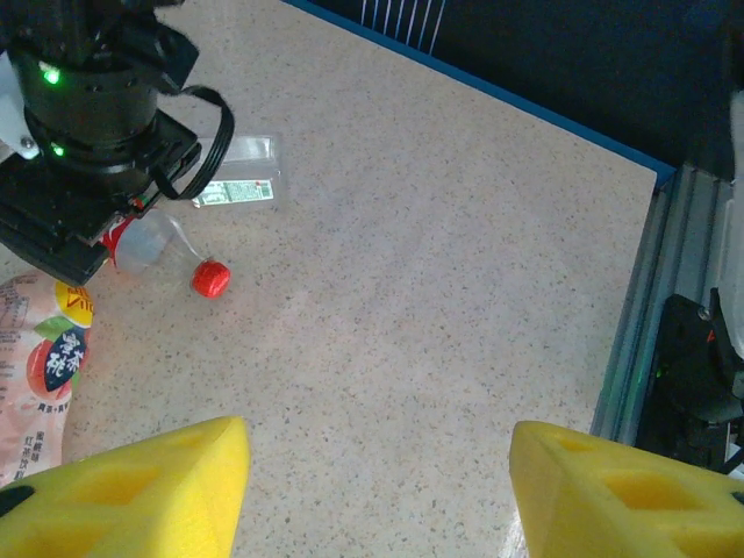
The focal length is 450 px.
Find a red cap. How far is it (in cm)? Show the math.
Pixel: (210, 281)
Edges: (195, 270), (227, 287)
Apparent size = sqrt((227 - 195)^2 + (287 - 270)^2) = 36 px
Physical size ≈ 2.9 cm
Depth = focal length * physical size / apparent size = 450 * 2.9 / 36 = 36.2 cm
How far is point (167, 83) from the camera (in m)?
0.190
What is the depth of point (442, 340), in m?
0.414
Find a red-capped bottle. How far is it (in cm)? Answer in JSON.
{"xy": [151, 243], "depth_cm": 37.7}
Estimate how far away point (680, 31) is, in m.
0.478
